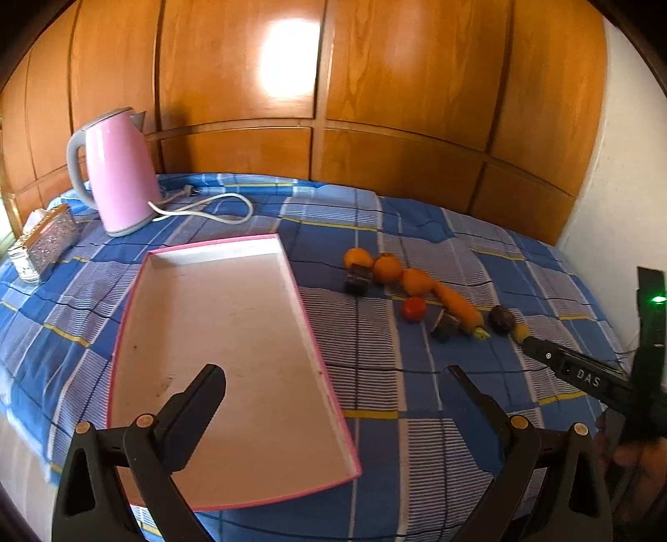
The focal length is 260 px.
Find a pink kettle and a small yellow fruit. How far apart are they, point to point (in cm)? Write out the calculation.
Pink kettle: pixel (126, 194), depth ≈ 33.1 cm
Small yellow fruit: pixel (357, 257), depth ≈ 32.7 cm
Offset in the image plane ≈ 42.9 cm
Depth offset = 33.1 − 32.7 = 0.4 cm
Total distance = √(offset in the image plane² + depth offset²) = √(42.9² + 0.4²) = 42.9 cm
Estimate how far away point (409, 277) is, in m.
0.308
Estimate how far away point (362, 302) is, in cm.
30.4
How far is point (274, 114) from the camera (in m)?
0.424
